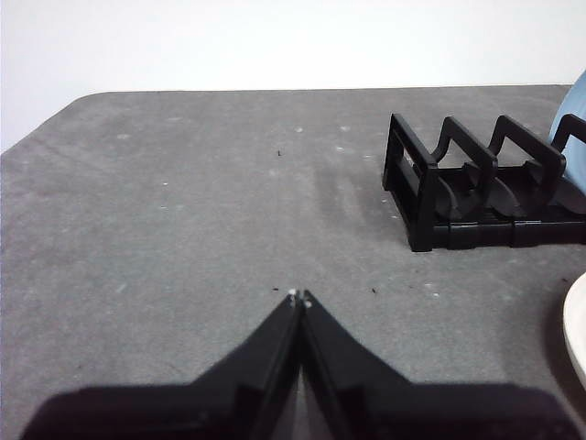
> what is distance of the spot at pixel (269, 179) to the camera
The camera is 45.4 cm from the spot at pixel (269, 179).
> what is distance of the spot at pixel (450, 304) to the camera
The camera is 29.5 cm from the spot at pixel (450, 304).
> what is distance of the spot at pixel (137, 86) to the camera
The camera is 73.7 cm from the spot at pixel (137, 86).
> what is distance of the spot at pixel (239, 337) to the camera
The camera is 27.0 cm from the spot at pixel (239, 337).
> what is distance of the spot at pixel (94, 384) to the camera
The camera is 24.2 cm from the spot at pixel (94, 384).
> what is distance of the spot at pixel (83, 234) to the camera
The camera is 36.7 cm from the spot at pixel (83, 234).
